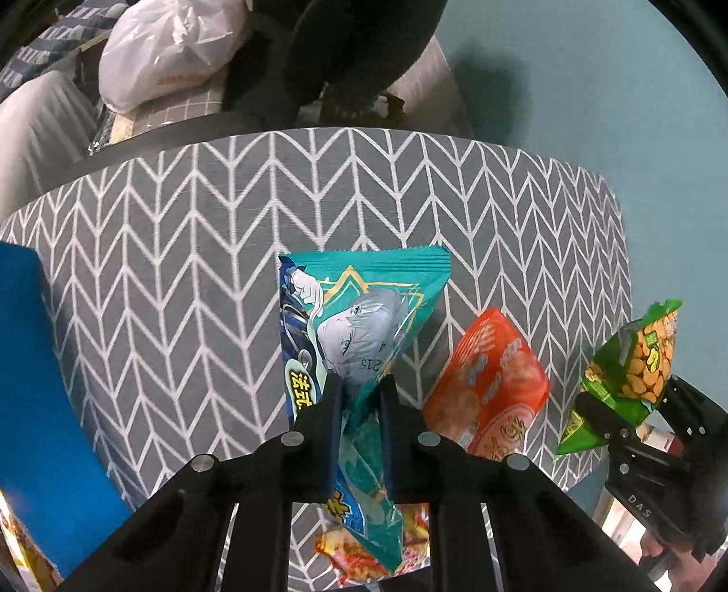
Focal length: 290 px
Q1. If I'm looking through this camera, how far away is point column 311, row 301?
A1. Approximately 12.1cm

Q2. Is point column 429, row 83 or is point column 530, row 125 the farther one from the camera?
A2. Point column 429, row 83

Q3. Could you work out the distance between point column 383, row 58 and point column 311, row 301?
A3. Approximately 39.2cm

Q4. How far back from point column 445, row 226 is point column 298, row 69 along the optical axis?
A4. Approximately 19.0cm

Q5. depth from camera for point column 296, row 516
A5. Approximately 16.8cm

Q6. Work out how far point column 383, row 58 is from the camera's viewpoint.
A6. Approximately 31.3cm

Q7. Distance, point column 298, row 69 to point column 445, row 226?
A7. Approximately 42.9cm

